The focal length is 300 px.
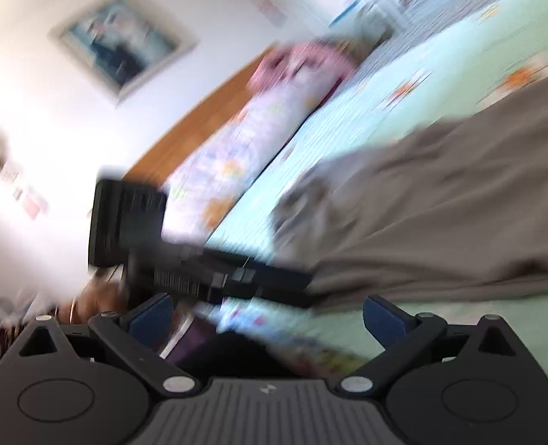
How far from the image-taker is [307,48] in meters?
1.50

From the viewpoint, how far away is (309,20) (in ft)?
8.01

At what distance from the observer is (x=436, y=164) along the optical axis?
0.983ft

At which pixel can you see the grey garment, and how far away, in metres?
[451,212], 0.233 metres

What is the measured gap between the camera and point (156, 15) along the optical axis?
1806 millimetres

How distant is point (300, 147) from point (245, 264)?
0.81 m

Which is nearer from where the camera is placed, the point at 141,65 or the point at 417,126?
the point at 417,126

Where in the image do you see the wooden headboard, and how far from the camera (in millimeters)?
(208, 110), 1741 millimeters

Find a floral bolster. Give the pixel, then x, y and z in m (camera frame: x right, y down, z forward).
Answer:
(245, 131), at (-0.130, -0.410, 1.314)

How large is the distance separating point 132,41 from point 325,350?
229.5 cm

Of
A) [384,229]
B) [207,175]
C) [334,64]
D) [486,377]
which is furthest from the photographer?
[334,64]

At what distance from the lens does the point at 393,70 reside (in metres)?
0.85

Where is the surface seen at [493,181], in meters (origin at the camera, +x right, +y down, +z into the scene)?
(0.189, -0.036, 0.209)

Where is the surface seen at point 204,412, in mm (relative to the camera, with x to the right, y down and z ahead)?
(-12, 34, 45)

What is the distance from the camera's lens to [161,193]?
29.2cm

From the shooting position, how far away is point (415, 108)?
48.6cm

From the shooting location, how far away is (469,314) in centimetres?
16.0

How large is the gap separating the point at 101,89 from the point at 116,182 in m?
1.90

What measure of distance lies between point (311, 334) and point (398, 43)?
1.48 m
